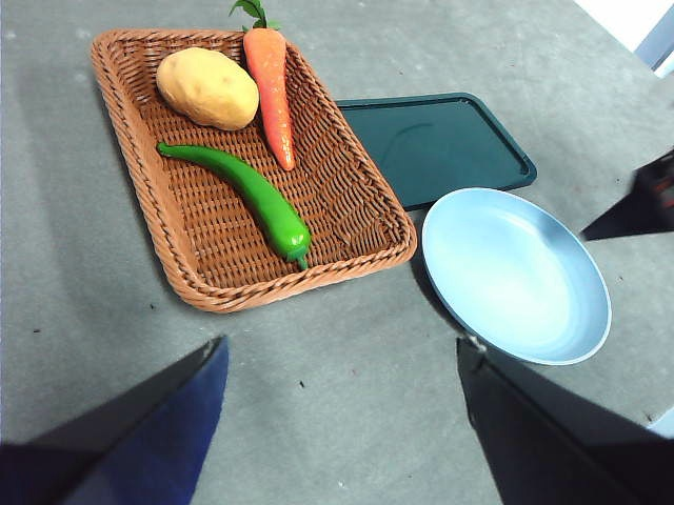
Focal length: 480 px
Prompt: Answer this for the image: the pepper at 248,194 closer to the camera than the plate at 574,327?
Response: yes

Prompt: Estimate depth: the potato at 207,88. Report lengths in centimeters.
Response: 41.4 cm

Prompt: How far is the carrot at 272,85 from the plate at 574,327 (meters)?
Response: 0.366 m

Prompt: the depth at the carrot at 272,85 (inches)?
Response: 17.6 in

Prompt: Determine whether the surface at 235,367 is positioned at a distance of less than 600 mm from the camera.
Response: yes

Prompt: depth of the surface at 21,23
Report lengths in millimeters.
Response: 484 mm

